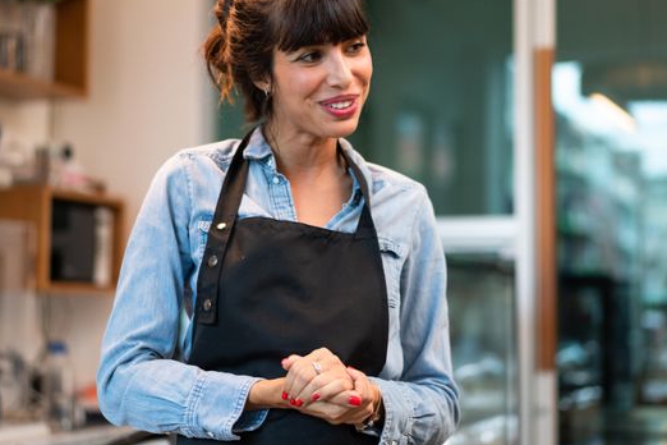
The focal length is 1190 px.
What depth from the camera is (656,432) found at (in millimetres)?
3729

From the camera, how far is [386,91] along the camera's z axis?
400 centimetres

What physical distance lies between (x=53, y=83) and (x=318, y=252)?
276cm

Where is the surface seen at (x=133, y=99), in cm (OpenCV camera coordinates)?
(-71, -44, 423)

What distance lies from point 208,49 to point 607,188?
248cm

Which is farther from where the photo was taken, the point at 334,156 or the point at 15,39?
the point at 15,39

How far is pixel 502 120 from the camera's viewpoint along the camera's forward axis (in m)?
3.86

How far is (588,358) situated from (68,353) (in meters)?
1.78

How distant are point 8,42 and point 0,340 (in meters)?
0.96

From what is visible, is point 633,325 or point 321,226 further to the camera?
point 633,325

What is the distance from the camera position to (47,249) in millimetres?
3686

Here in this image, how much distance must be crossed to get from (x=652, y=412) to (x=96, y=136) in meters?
2.13

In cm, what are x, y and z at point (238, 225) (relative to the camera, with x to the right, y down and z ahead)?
(-11, 0, 138)

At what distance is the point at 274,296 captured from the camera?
4.40 feet

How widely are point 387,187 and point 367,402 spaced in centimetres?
31

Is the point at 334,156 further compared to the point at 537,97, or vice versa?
the point at 537,97

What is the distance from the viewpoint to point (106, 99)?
14.0ft

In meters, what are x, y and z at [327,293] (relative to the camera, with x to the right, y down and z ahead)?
(-0.01, 0.08, 1.36)

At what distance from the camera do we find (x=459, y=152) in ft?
12.9

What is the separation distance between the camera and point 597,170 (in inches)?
150

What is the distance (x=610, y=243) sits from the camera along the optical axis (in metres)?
3.79
